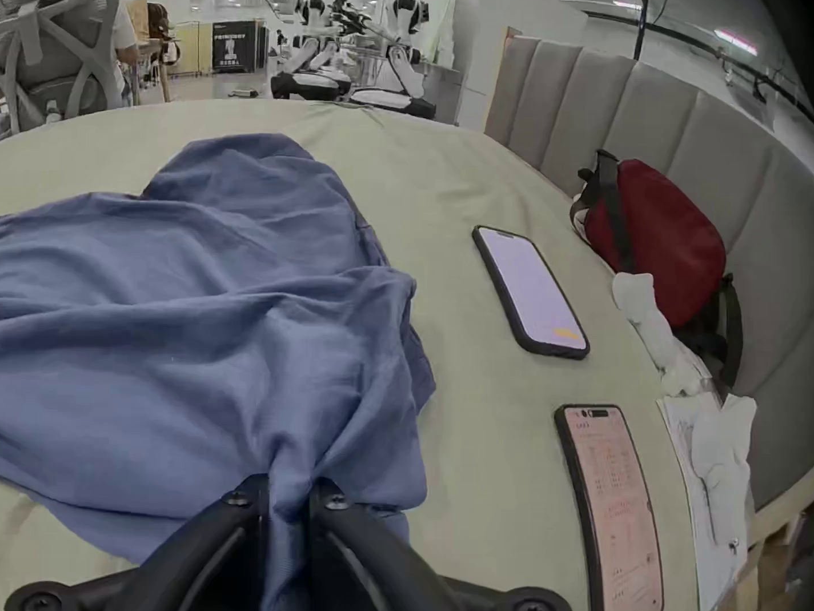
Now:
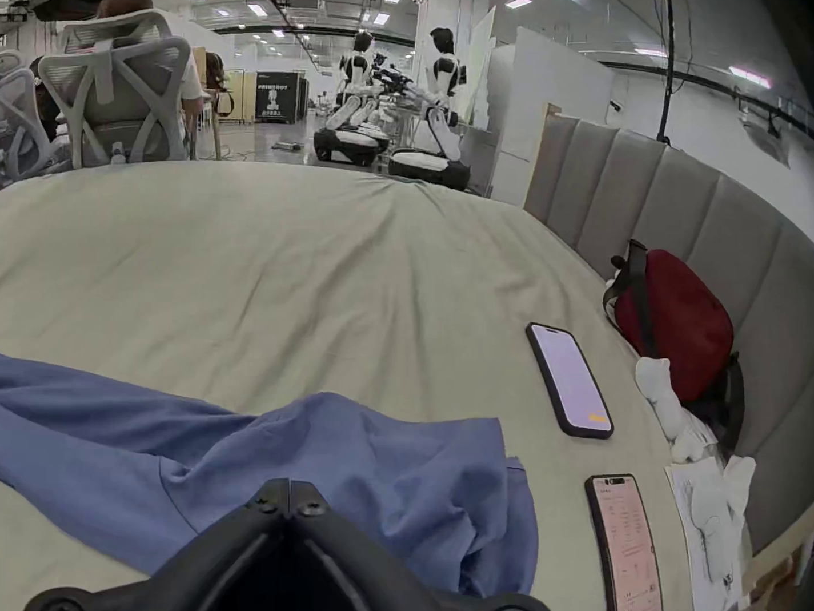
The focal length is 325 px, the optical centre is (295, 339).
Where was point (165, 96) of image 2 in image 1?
[97, 48]
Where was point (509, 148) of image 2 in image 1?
[474, 85]
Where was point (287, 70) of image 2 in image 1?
[244, 19]
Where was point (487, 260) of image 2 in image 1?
[432, 171]
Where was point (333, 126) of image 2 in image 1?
[290, 69]
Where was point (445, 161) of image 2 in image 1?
[407, 98]
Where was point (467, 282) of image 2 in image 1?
[403, 187]
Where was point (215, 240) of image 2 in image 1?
[123, 171]
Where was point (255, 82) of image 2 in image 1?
[211, 33]
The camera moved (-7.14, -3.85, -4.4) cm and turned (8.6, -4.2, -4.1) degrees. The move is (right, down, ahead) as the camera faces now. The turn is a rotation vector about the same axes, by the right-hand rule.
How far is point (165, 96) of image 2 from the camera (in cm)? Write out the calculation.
Same point in image 1: (97, 48)
Lens distortion: too large to triangulate
Depth by eye ≈ 85.0 cm
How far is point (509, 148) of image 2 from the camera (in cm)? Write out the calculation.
Same point in image 1: (474, 85)
Lens distortion: too large to triangulate
Depth by eye ≈ 206.9 cm
